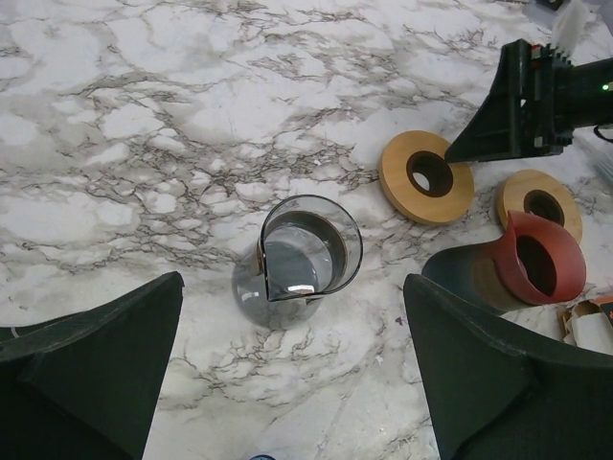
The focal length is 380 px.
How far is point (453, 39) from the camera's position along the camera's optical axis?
57.4 centimetres

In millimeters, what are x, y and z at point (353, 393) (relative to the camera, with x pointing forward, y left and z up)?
(357, -42, -151)

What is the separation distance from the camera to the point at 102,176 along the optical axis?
361 millimetres

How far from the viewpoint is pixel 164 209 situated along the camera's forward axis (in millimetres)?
367

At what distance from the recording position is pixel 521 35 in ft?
2.06

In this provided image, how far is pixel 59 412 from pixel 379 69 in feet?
1.73

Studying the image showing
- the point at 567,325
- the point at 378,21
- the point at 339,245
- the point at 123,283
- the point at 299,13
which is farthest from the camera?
the point at 378,21

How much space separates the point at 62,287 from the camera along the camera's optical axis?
320mm

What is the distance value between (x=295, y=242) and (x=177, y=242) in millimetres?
116

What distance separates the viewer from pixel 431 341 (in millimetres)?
117

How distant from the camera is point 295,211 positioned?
0.952 ft

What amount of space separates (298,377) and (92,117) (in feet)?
1.08

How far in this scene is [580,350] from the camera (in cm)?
7.6

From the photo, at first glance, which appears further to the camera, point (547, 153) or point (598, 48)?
point (598, 48)

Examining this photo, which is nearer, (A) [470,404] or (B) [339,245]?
(A) [470,404]

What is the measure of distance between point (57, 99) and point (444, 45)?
1.701 feet

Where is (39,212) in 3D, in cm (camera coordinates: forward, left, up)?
(33.6, 24.4, 2.0)

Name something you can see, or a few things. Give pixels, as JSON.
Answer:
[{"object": "clear glass carafe", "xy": [306, 259]}]
